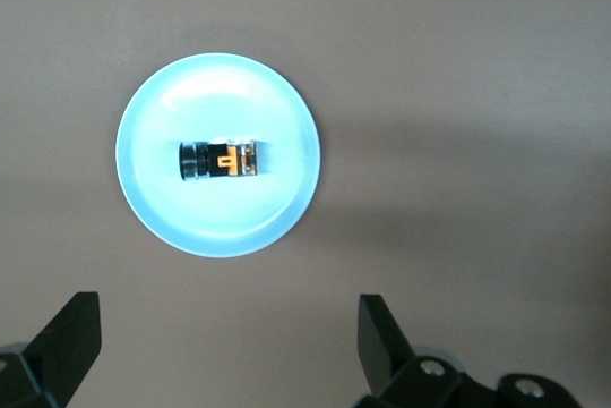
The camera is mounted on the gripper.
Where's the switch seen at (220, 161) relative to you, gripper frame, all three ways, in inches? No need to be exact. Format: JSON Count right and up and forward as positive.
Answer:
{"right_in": -1, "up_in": 1, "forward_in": 8}
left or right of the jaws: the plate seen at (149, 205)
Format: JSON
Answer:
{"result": "left"}
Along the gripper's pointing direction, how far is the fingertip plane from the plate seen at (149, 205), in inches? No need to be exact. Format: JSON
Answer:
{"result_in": 10}
